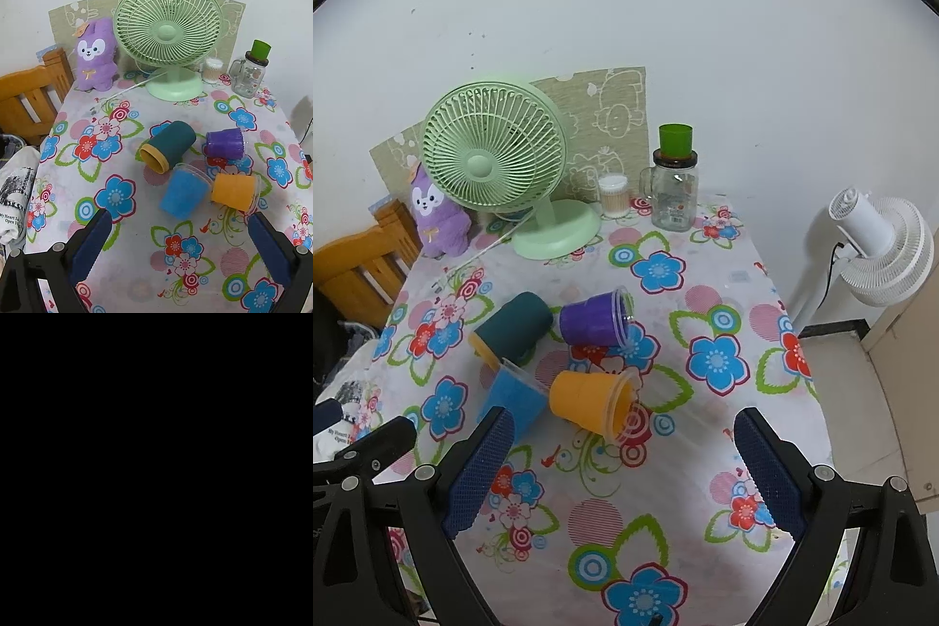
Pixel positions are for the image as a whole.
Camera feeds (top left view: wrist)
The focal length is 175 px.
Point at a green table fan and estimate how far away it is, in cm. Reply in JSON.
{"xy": [168, 34], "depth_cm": 25.9}
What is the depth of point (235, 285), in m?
0.247
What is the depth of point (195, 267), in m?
0.265
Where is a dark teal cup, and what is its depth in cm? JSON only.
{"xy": [168, 145], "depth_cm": 32.4}
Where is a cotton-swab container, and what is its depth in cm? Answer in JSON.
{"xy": [212, 69], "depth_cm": 48.2}
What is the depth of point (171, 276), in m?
0.253
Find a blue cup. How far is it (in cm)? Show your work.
Location: (184, 193)
Endpoints: (170, 214), (194, 174)
Apparent size = sqrt((194 - 170)^2 + (214 - 174)^2) = 47 px
Real size: about 7.4 cm
Distance = focal length * real size / apparent size = 175 * 7.4 / 47 = 27.6 cm
